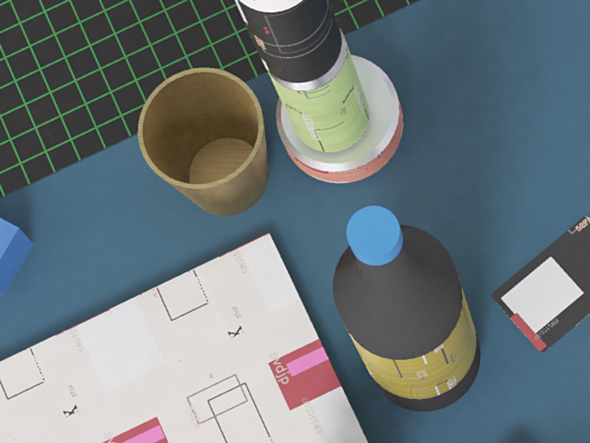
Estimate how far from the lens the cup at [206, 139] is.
about 1.73 m
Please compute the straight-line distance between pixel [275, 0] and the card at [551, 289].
about 0.36 m
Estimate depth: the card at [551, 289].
about 1.67 m
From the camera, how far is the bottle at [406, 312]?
about 1.46 m
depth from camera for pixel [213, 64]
about 2.65 m
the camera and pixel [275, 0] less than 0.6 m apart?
no
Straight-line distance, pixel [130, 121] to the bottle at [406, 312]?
about 1.22 m
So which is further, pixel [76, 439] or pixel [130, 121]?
pixel [130, 121]
